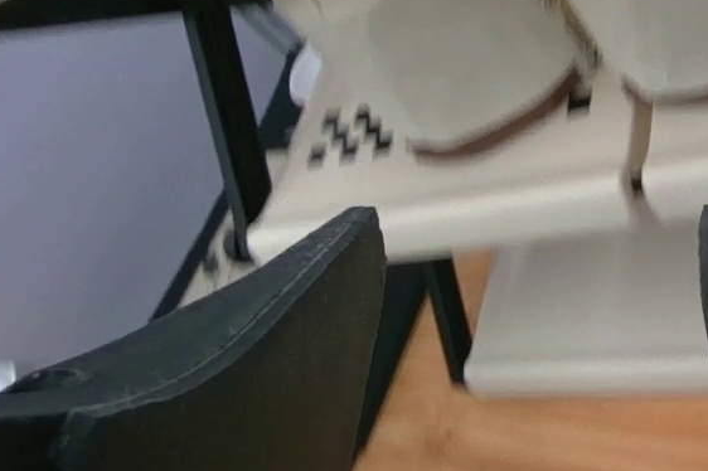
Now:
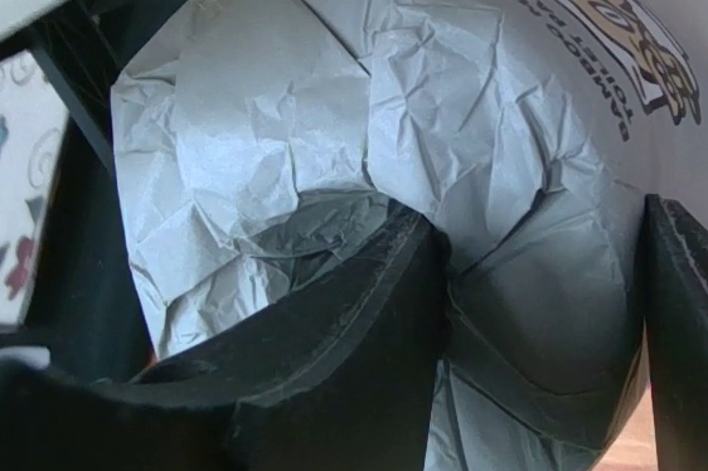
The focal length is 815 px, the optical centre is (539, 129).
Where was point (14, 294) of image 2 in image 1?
hidden
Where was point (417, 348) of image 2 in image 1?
on the gripper
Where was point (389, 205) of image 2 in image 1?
moved
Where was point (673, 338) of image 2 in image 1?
on the gripper
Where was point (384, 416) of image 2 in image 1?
on the gripper
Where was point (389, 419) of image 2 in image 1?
on the gripper
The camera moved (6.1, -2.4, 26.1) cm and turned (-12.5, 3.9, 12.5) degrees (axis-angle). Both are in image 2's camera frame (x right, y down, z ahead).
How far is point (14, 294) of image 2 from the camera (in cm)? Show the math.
Match in image 1: hidden, so can't triangulate
Depth ≈ 45.4 cm
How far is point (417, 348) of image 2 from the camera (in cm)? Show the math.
Match in image 1: it moves with the camera, so can't triangulate
Depth ≈ 11.1 cm
